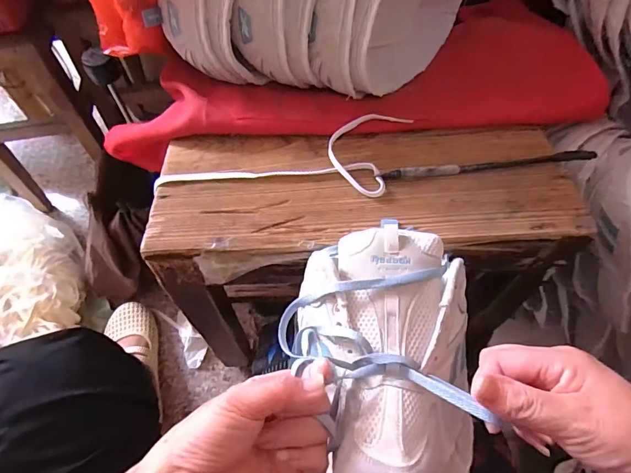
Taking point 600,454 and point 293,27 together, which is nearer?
point 600,454

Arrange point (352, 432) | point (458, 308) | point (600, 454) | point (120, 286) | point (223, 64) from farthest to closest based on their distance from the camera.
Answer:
1. point (120, 286)
2. point (223, 64)
3. point (458, 308)
4. point (352, 432)
5. point (600, 454)

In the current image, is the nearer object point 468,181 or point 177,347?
point 468,181

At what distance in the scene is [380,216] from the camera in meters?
0.396

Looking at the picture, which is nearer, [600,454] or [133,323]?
[600,454]

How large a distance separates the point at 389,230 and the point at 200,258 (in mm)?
177

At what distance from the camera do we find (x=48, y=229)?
86.4cm

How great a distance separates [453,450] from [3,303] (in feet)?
2.578

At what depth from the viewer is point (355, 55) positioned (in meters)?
0.392

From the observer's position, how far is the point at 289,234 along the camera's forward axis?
390mm

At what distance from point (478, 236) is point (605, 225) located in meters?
0.167

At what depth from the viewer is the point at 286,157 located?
1.449 ft

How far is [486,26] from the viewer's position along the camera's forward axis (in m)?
0.537

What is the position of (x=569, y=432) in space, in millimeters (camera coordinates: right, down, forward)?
(146, 112, 234)

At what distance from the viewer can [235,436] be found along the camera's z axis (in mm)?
254

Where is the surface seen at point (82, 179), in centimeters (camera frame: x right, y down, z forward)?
(-58.4, -14.4, 102.4)

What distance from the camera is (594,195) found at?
1.464 feet

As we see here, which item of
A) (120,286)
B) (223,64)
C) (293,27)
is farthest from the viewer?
(120,286)

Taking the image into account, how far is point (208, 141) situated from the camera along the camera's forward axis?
451 mm

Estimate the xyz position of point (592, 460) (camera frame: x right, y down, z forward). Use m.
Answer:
(0.157, 0.127, 0.232)

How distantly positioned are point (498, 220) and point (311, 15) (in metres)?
0.265

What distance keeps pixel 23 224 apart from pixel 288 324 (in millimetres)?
752

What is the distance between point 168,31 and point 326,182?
238 mm
